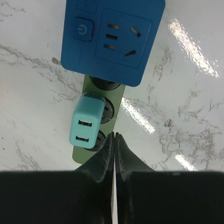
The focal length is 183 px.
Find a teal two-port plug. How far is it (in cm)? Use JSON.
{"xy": [88, 121], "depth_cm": 16.5}
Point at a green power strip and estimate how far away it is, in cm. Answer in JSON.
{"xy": [119, 102], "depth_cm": 20.8}
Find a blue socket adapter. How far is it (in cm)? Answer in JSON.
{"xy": [112, 38], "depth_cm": 11.8}
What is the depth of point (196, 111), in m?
0.23
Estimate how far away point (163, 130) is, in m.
0.25
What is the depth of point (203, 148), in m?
0.26
